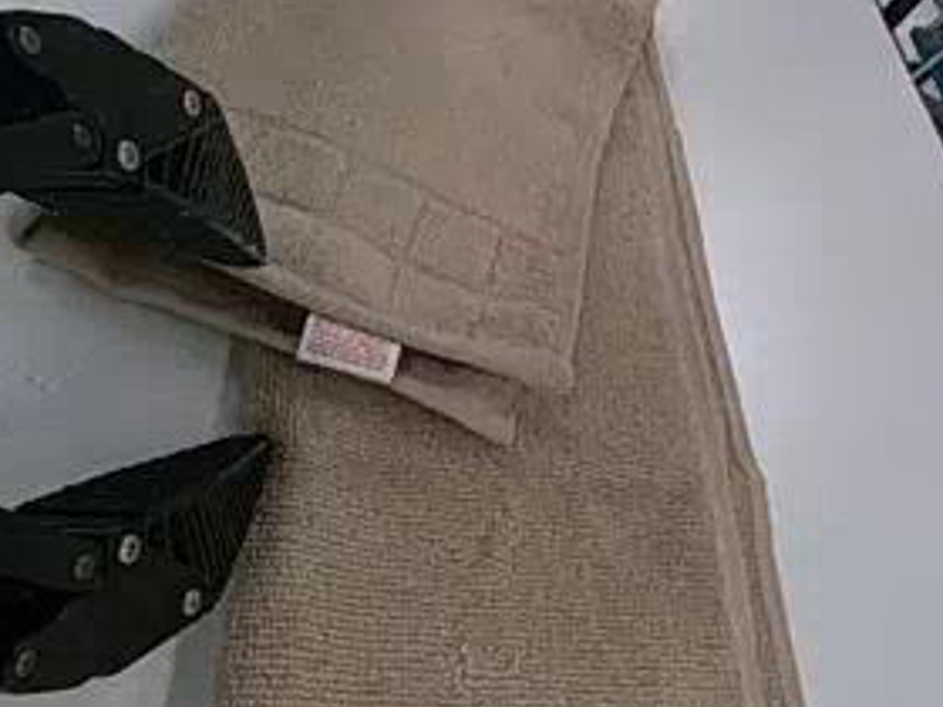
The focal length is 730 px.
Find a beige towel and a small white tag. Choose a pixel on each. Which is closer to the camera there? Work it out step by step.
Beige towel: at (415, 69), depth ≈ 28.7 cm
Small white tag: at (341, 348), depth ≈ 21.5 cm
Compare the depths: 21.5 < 28.7
Closer to the camera: small white tag
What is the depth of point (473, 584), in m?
0.206
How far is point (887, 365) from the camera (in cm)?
33.8
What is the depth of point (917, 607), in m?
0.273
